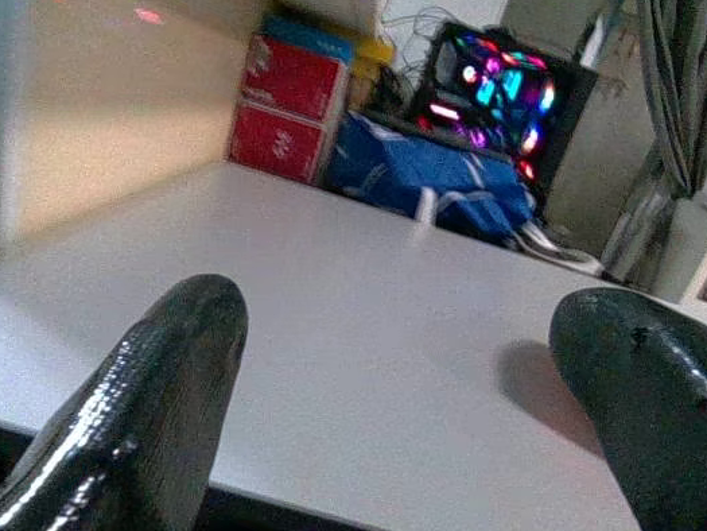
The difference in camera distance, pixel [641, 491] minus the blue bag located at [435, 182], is -0.81 m.
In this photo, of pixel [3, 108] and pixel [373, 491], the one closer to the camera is pixel [373, 491].
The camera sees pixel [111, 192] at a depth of 0.52 m.
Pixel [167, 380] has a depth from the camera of 0.07 m.
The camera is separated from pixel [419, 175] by 0.88 m.
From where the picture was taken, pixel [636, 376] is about 0.08 m away.
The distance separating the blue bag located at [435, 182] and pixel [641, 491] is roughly 0.83 m.
